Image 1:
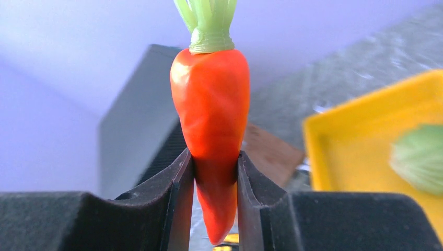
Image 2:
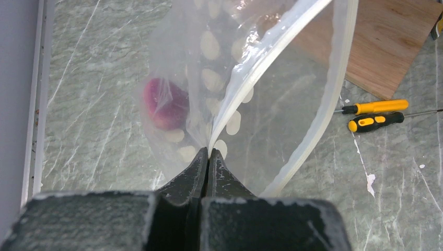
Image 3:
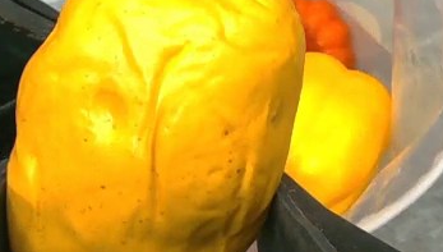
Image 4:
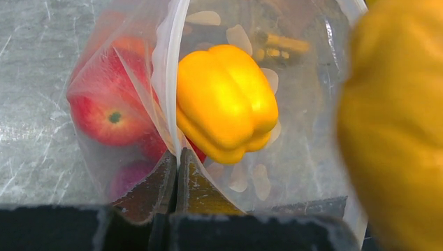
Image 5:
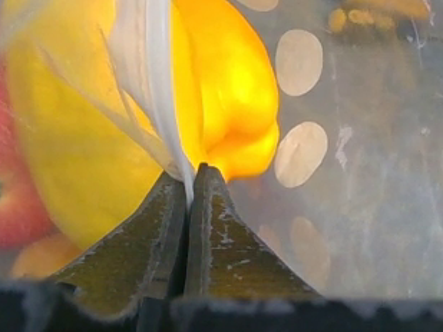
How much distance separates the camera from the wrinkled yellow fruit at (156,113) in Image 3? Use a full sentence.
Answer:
As far as I can tell, the wrinkled yellow fruit at (156,113) in Image 3 is 10.0 centimeters from the camera.
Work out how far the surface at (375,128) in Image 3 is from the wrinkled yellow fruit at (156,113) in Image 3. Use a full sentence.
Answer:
Going straight from the surface at (375,128) in Image 3 to the wrinkled yellow fruit at (156,113) in Image 3 covers 18.3 centimeters.
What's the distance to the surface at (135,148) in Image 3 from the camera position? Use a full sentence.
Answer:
Measured from the camera, the surface at (135,148) in Image 3 is 10.0 centimeters away.
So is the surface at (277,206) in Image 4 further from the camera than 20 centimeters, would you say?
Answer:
yes
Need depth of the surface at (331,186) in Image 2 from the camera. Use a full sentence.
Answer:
From the lens, the surface at (331,186) in Image 2 is about 33.4 centimeters away.
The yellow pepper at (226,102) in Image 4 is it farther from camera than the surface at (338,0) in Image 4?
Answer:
yes
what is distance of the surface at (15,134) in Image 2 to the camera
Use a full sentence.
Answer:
In camera coordinates, the surface at (15,134) in Image 2 has a depth of 39.6 centimeters.
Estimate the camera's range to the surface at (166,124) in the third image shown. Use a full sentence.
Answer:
The distance between the camera and the surface at (166,124) in the third image shown comes out to 9.9 centimeters.
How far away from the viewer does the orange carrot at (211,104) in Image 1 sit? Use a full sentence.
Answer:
The orange carrot at (211,104) in Image 1 lies at roughly 10.0 centimeters from the camera.
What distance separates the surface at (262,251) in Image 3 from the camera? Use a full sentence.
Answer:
Relative to the camera, the surface at (262,251) in Image 3 sits at a depth of 13.9 centimeters.
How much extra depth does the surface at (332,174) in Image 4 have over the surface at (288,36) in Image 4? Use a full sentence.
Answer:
The camera's distance to the surface at (332,174) in Image 4 is greater than its distance to the surface at (288,36) in Image 4 by 27.8 centimeters.
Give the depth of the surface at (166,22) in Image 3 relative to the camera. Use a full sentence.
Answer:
Along the camera's viewing axis, the surface at (166,22) in Image 3 is 10.1 centimeters out.
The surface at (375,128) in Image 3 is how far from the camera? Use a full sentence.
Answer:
The camera is separated from the surface at (375,128) in Image 3 by 26.3 centimeters.
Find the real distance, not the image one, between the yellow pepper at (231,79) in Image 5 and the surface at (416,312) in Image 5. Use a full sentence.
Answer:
Measured point to point, the yellow pepper at (231,79) in Image 5 and the surface at (416,312) in Image 5 are 19.8 centimeters apart.
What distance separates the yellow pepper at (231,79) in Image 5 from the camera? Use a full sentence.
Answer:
The yellow pepper at (231,79) in Image 5 is at a depth of 22.8 centimeters.
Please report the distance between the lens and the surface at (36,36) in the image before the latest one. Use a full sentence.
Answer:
The camera is separated from the surface at (36,36) in the image before the latest one by 29.2 centimeters.
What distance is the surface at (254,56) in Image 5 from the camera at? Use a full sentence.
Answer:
The distance between the camera and the surface at (254,56) in Image 5 comes out to 23.7 centimeters.
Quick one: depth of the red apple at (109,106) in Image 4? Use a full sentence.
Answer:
Measured from the camera, the red apple at (109,106) in Image 4 is 20.9 centimeters away.
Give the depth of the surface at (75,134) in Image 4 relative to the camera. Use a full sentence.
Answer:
The surface at (75,134) in Image 4 appears at a camera distance of 30.0 centimeters.
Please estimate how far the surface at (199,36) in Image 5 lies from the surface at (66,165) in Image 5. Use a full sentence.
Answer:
The surface at (199,36) in Image 5 and the surface at (66,165) in Image 5 are 7.6 centimeters apart.
